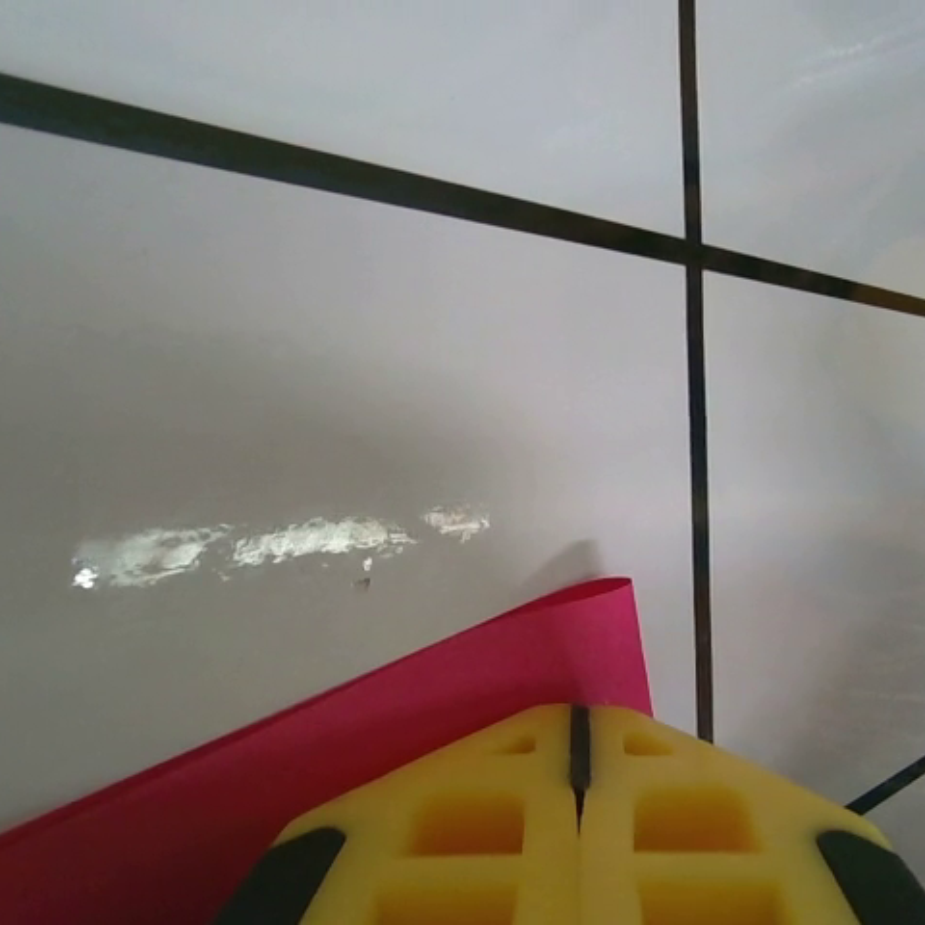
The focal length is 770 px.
Horizontally, the pink sheet at [155, 848] is offset from the gripper to the left.
The distance from the camera to the pink sheet at [155, 848] comes out to 6.7 cm.
